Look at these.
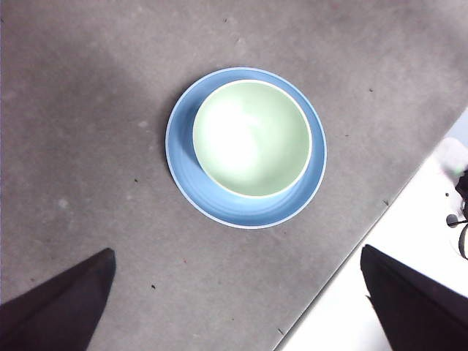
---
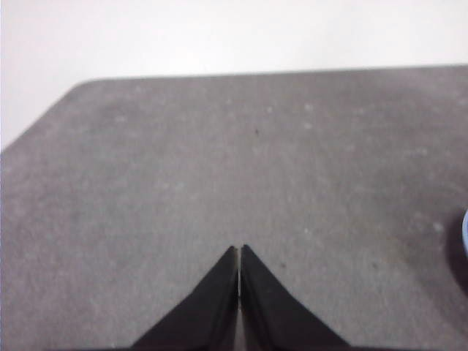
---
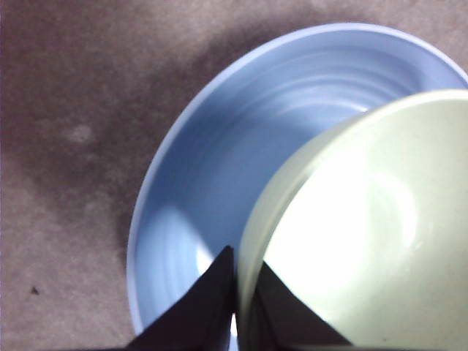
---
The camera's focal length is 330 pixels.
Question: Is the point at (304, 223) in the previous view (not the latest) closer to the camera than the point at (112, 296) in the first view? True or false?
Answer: true

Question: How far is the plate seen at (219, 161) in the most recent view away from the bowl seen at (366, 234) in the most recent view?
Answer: 8.4 cm

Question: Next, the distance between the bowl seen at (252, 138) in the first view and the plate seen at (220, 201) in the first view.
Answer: 9.1 cm

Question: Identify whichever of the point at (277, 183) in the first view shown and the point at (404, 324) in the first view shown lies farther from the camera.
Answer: the point at (277, 183) in the first view shown

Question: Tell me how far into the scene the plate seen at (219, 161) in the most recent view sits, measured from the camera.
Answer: 15.2 cm

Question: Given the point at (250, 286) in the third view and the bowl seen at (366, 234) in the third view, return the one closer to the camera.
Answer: the point at (250, 286) in the third view

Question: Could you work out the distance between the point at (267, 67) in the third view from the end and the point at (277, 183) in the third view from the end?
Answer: 17.4 cm

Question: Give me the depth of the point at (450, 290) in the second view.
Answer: 24.7 cm

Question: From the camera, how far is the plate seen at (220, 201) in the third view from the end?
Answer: 40.0 cm

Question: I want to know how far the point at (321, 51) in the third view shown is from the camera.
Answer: 14.8 cm

